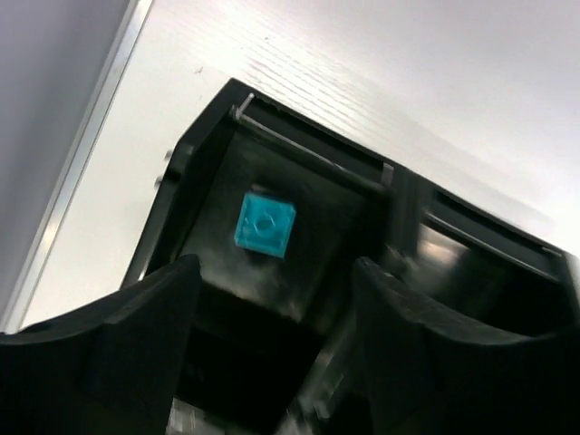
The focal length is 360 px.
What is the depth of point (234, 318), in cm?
26.4
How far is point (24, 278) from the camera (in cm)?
26.7
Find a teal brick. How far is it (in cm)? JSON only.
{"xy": [265, 226], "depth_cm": 22.6}
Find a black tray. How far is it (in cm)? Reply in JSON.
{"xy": [195, 154], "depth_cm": 16.5}
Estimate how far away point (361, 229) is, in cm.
23.6
